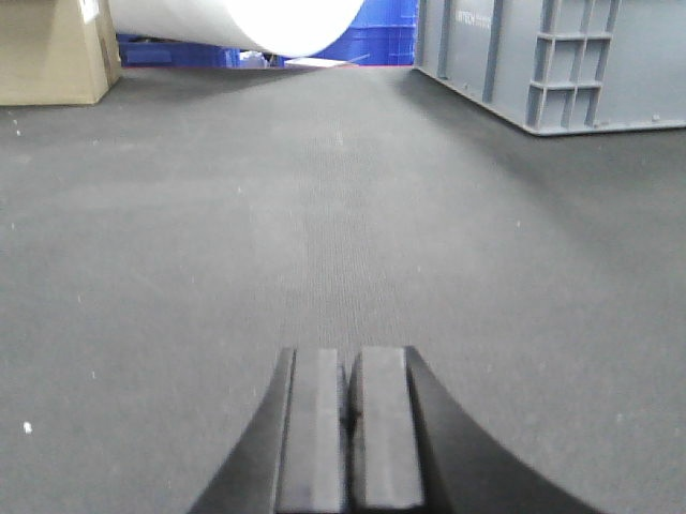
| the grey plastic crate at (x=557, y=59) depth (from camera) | 71.6 cm |
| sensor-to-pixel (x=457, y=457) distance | 7.2 cm |
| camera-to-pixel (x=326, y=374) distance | 9.5 cm |
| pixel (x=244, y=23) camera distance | 98.7 cm |
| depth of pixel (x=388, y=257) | 46.3 cm |
